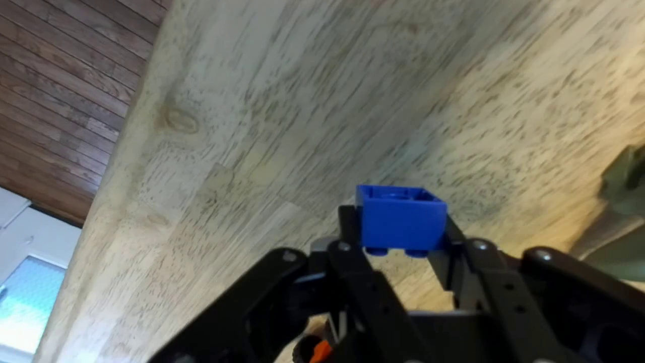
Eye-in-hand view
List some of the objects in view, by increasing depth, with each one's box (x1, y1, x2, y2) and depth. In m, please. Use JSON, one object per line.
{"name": "green object", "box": [585, 146, 645, 282], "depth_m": 0.168}
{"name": "white door", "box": [0, 208, 81, 363], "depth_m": 1.422}

